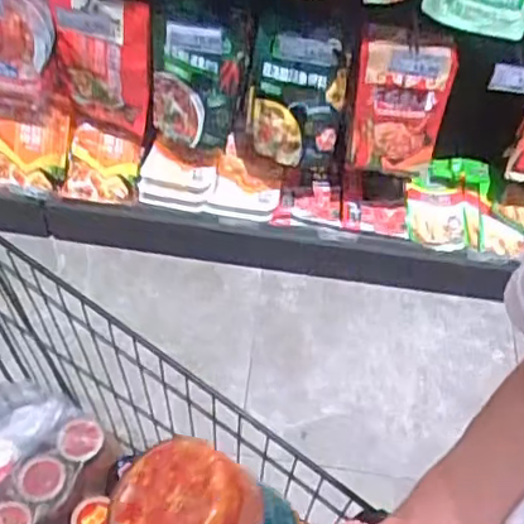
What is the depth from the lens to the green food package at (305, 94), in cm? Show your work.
Edge pixels: (298, 27), (298, 167)
Physical size across the view ≈ 26.8 cm
Apparent size = 167 − 27 = 140 px
Focal length ≈ 710 px
Depth = focal length × physical size / apparent size = 710 × 26.8 / 140 = 135.9 cm
